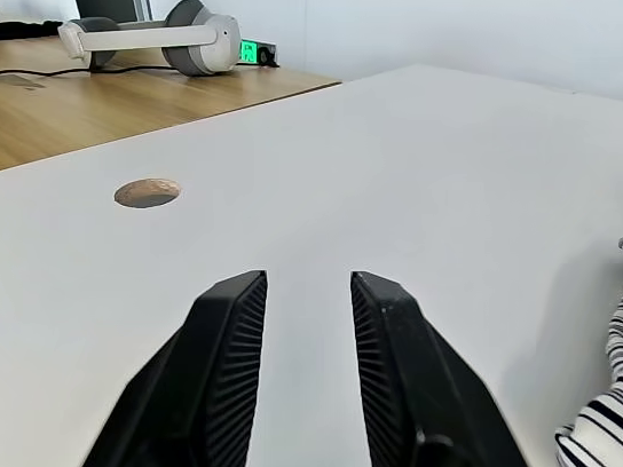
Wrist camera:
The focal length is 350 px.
### Quick one: depth of the surface at 538,338 in m?
0.185 meters

### Which is farther away in this picture, the surface at 367,278 or the surface at 558,380?
the surface at 558,380

### How far back is the surface at 586,297 relative to the surface at 399,345, as seen by the camera in m?
0.153 meters

### Which of the surface at 531,401 or the surface at 601,436 is the shorter distance from the camera?
the surface at 601,436

### So how far is the surface at 531,401 from the surface at 601,436 in m?
0.035 meters

